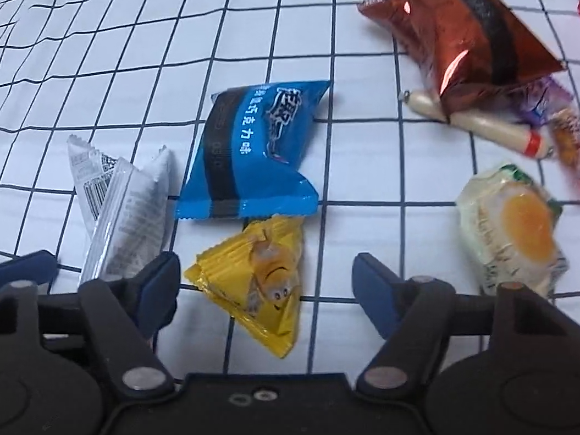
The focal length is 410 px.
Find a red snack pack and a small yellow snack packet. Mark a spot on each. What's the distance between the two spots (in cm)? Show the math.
Red snack pack: pixel (475, 52), depth: about 16.2 cm
Small yellow snack packet: pixel (249, 275), depth: about 15.5 cm
Offset in the image plane: about 13.7 cm
Depth offset = 16.2 - 15.5 = 0.7 cm
Straight-line distance = sqrt(offset in the image plane^2 + depth offset^2) = sqrt(13.7^2 + 0.7^2) = 13.7 cm
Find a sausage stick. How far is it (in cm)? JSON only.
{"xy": [521, 139], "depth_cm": 17.9}
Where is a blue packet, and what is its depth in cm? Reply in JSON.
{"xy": [255, 131], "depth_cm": 17.5}
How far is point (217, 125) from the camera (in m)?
0.18
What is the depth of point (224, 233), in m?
0.20
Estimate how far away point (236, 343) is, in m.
0.17
